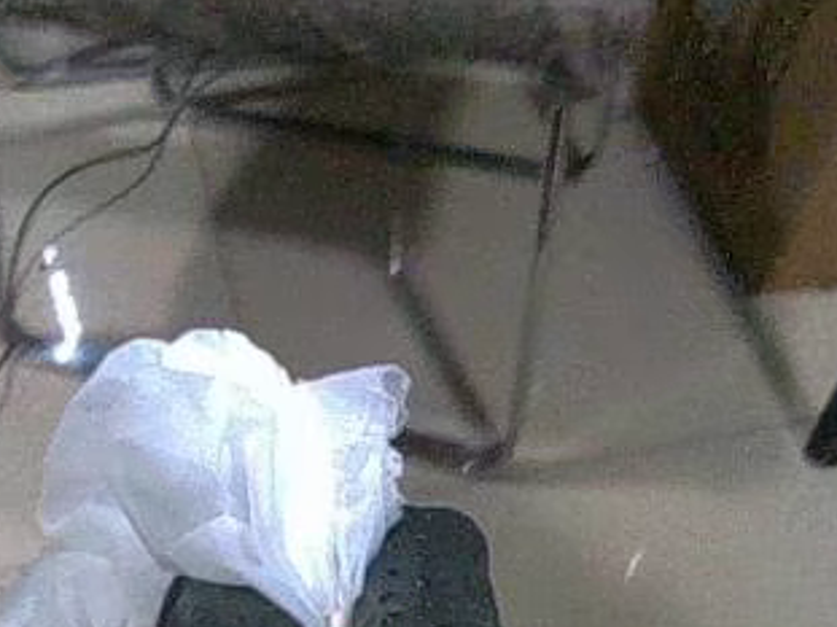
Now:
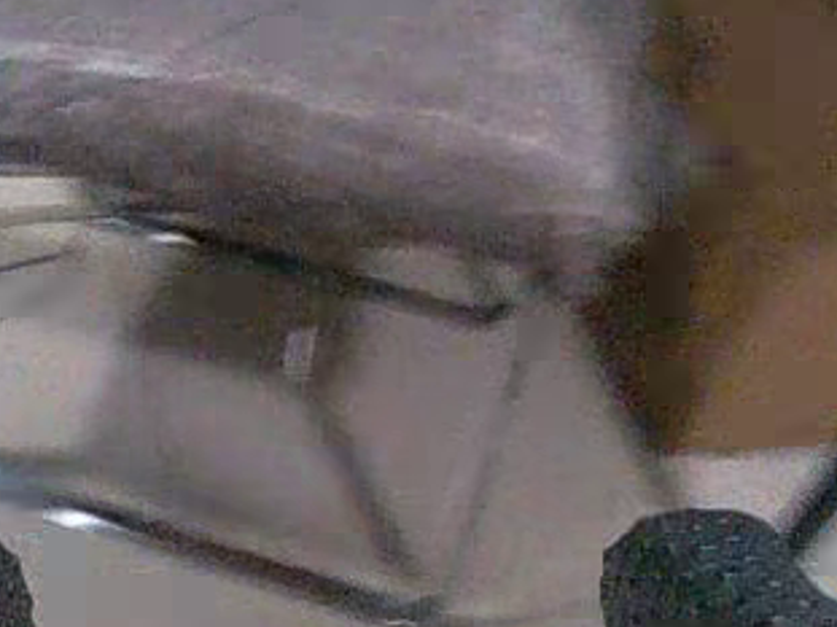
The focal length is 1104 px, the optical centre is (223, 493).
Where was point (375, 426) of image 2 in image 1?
[446, 285]
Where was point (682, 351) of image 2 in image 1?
[758, 184]
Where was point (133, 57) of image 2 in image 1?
out of view
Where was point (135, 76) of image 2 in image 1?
out of view
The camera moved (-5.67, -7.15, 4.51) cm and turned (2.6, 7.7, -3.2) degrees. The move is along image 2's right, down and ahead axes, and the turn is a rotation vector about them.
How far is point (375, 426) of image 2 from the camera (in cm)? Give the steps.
In image 1: (446, 285)
Lens distortion: small
Corrected for the turn = (446, 285) rotated by (-2.6, -7.7, 3.2) degrees = (303, 348)
Disparity in y = 348 - 426 = -78 px
Pixels from centre = 348 - 493 = -145 px
Depth = (focal length * move down - pixels from centre * move ahead) / disparity = (1104 * (-7.15) - (-145) * 4.51) / (-78) = (-7893.6 - (-653.95)) / (-78) = -7239.65 / (-78) = 92.8 cm
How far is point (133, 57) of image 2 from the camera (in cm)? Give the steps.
In image 1: out of view, so can't triangulate
Depth by eye: about 52.4 cm
